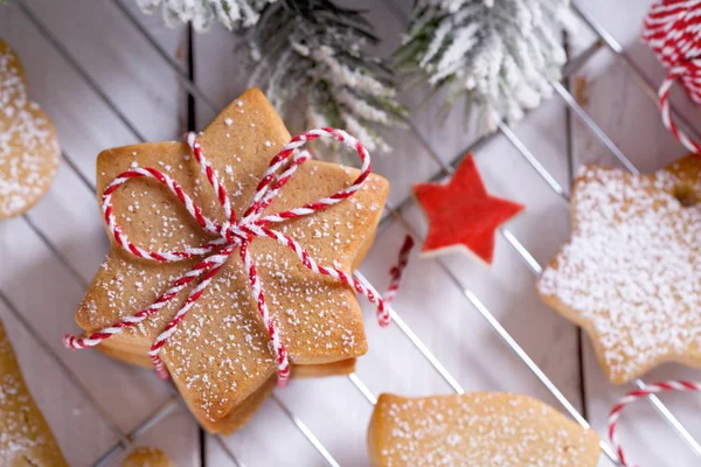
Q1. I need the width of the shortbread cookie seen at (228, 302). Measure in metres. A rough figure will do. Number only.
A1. 0.07

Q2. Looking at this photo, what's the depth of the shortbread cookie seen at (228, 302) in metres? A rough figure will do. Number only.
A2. 0.25

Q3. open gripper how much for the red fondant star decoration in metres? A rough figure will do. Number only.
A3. 0.02

